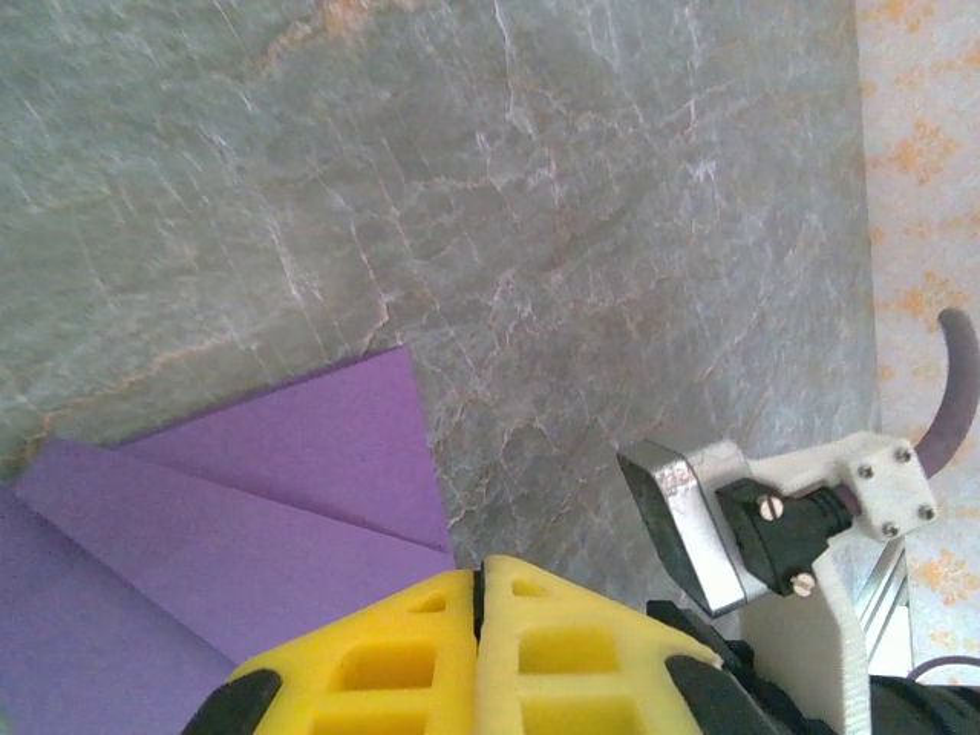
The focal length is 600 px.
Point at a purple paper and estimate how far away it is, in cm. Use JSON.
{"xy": [250, 570], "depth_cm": 12.6}
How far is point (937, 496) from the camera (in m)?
0.605
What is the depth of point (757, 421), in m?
0.340
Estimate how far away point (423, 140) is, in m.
0.166
